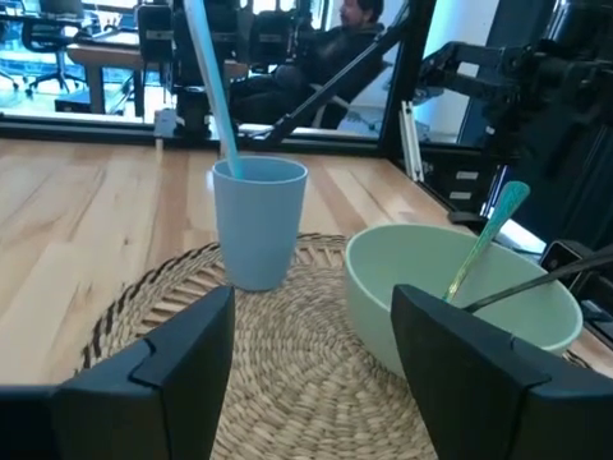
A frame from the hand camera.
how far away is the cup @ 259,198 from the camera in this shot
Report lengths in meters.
0.315 meters

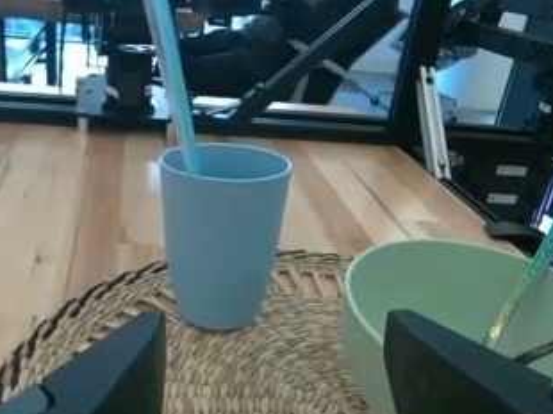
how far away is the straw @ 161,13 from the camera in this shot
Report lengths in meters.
0.281 meters

